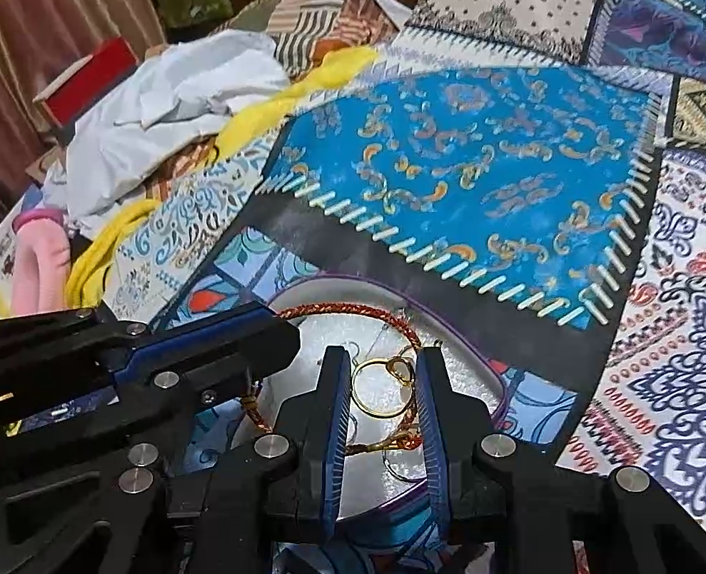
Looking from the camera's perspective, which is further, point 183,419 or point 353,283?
point 353,283

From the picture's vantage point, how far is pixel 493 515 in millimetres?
67

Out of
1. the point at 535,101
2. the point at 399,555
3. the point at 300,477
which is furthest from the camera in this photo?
the point at 535,101

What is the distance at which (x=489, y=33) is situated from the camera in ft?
1.377

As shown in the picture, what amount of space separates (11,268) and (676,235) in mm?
911

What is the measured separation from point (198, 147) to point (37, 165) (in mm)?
807

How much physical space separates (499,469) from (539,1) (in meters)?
0.505

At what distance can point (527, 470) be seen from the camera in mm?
72

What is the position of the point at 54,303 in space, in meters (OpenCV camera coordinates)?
(-0.391, 0.029, 0.482)

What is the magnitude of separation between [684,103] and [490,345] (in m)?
0.282

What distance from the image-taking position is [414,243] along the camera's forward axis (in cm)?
22.1

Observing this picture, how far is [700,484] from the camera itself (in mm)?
93

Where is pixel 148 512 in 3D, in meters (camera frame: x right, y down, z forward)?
(-0.035, 0.039, 0.062)

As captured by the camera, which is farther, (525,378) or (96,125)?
(96,125)

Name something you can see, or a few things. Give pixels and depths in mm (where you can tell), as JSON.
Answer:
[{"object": "patchwork cloth", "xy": [462, 153], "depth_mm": 245}, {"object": "red-orange braided cord bracelet", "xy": [362, 310]}]

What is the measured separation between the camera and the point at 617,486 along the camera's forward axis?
2.53 inches

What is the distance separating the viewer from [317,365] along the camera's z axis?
0.566 ft

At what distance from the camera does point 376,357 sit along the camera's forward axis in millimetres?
169
